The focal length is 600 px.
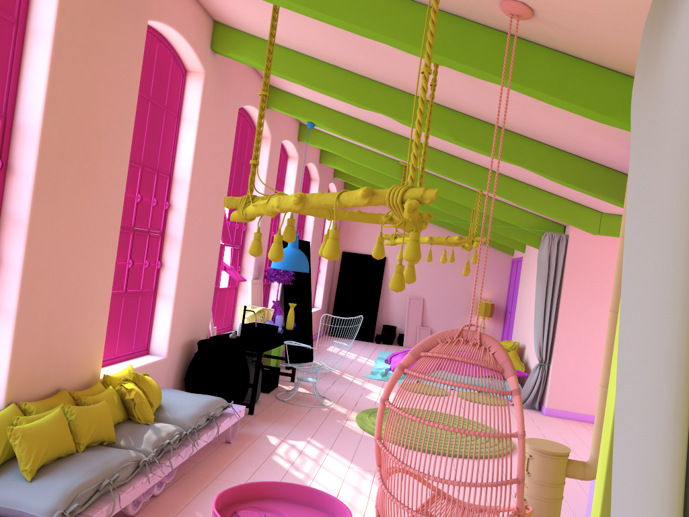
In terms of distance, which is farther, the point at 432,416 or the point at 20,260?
the point at 432,416

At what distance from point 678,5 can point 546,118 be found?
3640 mm

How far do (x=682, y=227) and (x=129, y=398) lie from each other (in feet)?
12.9

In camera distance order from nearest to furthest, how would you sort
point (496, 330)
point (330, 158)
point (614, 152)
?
point (614, 152), point (330, 158), point (496, 330)

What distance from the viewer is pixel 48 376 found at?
13.4ft

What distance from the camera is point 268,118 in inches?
326

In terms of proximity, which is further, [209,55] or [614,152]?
[209,55]

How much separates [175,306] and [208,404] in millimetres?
1216

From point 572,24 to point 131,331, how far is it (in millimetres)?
4479

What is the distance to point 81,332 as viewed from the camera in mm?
4414

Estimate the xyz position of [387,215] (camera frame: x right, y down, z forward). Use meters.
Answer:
(0.27, -0.31, 3.72)

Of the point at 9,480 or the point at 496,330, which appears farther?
the point at 496,330

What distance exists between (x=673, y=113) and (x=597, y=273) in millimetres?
8231

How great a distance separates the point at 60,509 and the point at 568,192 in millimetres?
6110

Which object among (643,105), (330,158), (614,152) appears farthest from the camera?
(330,158)

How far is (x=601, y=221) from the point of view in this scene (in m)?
7.39

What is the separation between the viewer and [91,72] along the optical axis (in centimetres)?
411

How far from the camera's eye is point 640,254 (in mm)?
1417

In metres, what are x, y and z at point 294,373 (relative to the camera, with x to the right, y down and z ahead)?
(-0.76, 1.64, 9.00)

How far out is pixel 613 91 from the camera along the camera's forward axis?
11.6 feet

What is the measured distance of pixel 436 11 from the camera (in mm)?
3174

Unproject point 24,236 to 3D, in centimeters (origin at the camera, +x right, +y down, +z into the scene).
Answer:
(-198, -18, 369)

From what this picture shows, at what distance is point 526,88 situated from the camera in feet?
11.9
